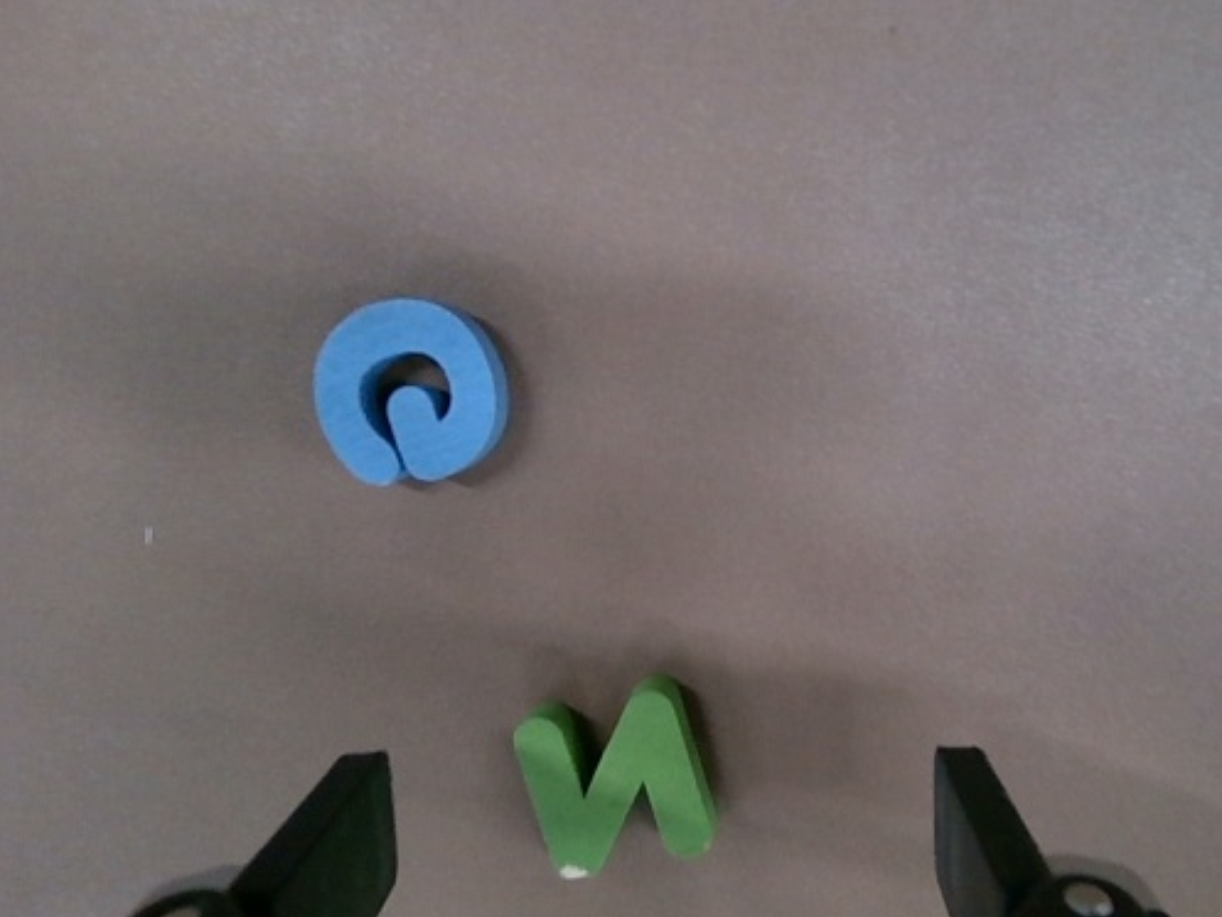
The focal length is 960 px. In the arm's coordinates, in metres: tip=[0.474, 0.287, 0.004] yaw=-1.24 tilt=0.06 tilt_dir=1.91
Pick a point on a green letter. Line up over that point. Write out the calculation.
Green letter: pixel (652, 753)
Where the gripper would land: (665, 762)
Gap right in the picture: about -0.003 m
Gap up in the picture: about 0.002 m
Picture right, in the arm's axes = (cos(yaw), sin(yaw)) = (cos(-1.24), sin(-1.24)) = (0.325, -0.946)
Picture up, in the arm's axes = (-sin(yaw), cos(yaw)) = (0.946, 0.325)
Move = gap right * picture right + gap up * picture up = -0.003 * (0.325, -0.946) + 0.002 * (0.946, 0.325) = (0.001, 0.003) m
Target = tip + move = (0.474, 0.287) + (0.001, 0.003) = (0.475, 0.290) m
Length of the move = sqrt(0.001^2 + 0.003^2) = 0.003 m
Already lined up (within 0.02 m)? 0.003 < 0.02, so yes
